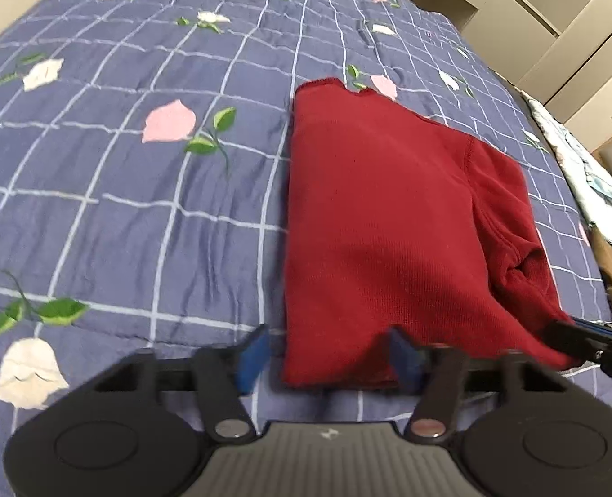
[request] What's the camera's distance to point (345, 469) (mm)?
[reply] 49 mm
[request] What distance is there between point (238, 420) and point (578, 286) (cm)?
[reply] 46.6 cm
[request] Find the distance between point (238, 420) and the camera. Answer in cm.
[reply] 6.3 cm
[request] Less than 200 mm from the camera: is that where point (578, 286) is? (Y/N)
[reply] N
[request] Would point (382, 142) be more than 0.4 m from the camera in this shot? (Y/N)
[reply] N
